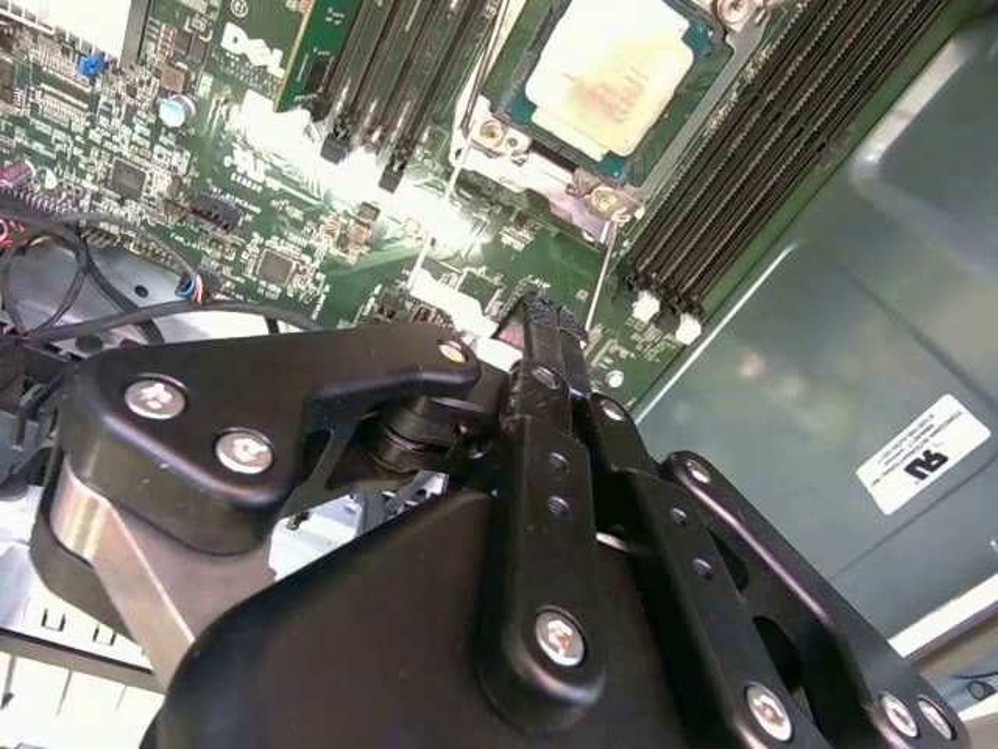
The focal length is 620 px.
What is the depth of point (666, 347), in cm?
26.2
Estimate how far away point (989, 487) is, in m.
0.133
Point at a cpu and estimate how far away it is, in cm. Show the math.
Location: (616, 69)
Endpoints: (552, 33), (666, 105)
Apparent size = √((666 - 552)² + (105 - 33)²) = 135 px
Actual size ≈ 4.3 cm
Distance from the camera = focal length × actual size / apparent size = 620 × 4.3 / 135 = 19.7 cm
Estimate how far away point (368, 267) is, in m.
0.241
